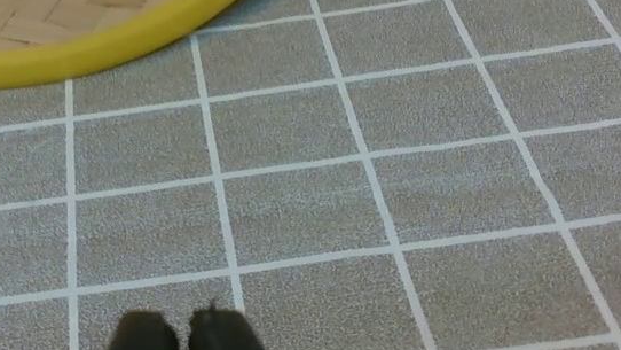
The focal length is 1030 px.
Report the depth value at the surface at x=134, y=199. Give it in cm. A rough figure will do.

32 cm

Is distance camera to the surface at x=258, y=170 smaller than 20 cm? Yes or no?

no

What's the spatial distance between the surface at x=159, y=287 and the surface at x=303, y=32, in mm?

127 mm

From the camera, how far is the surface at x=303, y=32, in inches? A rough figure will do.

15 in

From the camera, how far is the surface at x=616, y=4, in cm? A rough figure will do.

39 cm

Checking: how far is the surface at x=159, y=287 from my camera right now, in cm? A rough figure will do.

30 cm

